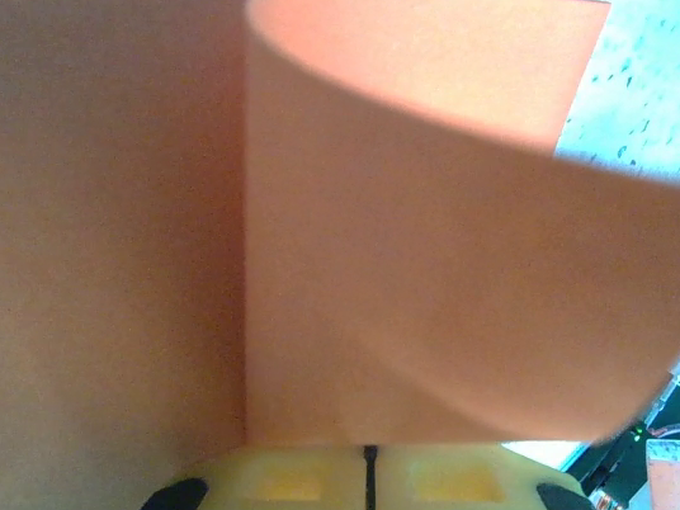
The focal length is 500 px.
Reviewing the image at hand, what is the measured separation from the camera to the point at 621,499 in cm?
37.4

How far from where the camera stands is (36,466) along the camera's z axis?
0.05m

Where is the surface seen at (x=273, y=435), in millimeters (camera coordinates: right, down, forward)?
(-10, 27, 75)

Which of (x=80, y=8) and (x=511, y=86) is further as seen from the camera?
(x=511, y=86)

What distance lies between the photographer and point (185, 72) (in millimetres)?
42

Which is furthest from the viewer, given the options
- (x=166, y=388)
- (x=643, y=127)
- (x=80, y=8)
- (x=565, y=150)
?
(x=643, y=127)

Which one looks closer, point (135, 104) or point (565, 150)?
point (135, 104)

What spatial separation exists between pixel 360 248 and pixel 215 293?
17 millimetres

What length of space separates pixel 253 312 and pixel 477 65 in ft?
0.14

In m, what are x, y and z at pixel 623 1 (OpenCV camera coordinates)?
(0.048, -0.043, 0.080)

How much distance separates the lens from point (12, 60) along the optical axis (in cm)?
3.4

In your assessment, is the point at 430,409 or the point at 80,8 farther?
the point at 430,409

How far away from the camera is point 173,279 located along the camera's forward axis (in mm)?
52

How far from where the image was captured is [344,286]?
6.1cm

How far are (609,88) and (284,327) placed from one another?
7.8cm

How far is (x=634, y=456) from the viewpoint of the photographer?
375 mm

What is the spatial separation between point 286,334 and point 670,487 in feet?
0.23

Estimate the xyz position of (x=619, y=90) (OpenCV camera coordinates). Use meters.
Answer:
(0.057, -0.033, 0.096)

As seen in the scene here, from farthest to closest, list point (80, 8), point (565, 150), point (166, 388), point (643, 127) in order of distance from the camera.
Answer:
point (643, 127), point (565, 150), point (166, 388), point (80, 8)

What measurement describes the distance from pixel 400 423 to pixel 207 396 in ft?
0.09

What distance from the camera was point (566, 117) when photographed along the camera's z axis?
3.28 inches

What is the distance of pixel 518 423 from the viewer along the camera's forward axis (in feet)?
0.23
